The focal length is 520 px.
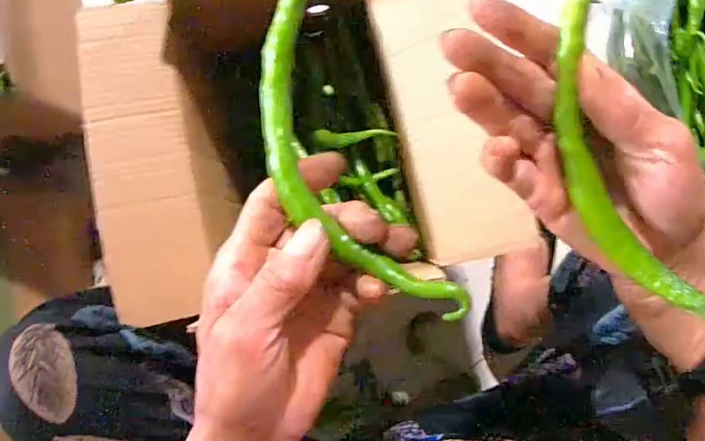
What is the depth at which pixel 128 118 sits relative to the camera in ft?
1.32

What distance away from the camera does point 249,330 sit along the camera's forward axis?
22.0 cm

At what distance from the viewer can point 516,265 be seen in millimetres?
610

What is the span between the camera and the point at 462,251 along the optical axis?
1.376 feet

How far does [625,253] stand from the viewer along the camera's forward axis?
0.692ft

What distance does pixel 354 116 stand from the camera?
0.56 meters

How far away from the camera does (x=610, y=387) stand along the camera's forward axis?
1.248 feet

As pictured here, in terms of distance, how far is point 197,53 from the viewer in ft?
1.43

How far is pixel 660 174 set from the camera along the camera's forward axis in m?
0.20
